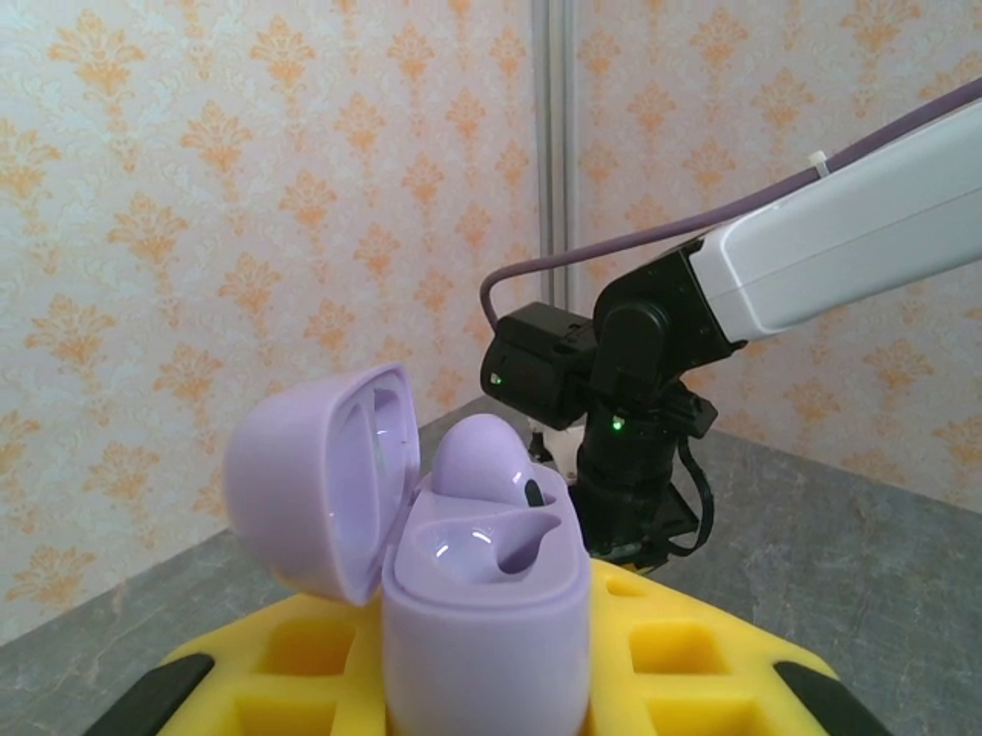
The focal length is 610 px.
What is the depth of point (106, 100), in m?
0.43
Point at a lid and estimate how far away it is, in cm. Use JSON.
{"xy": [322, 460], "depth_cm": 5.5}
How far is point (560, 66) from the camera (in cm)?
71.5
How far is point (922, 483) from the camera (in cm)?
60.8
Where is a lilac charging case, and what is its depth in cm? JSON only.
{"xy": [493, 606], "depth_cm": 5.1}
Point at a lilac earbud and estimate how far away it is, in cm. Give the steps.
Pixel: (482, 463)
Edges: (438, 450), (531, 464)
Span in the image = √((531 - 438)² + (464 - 450)²) = 94 px
Real span ≈ 1.2 cm
Depth = focal length × real span / span in the image = 610 × 1.2 / 94 = 7.8 cm
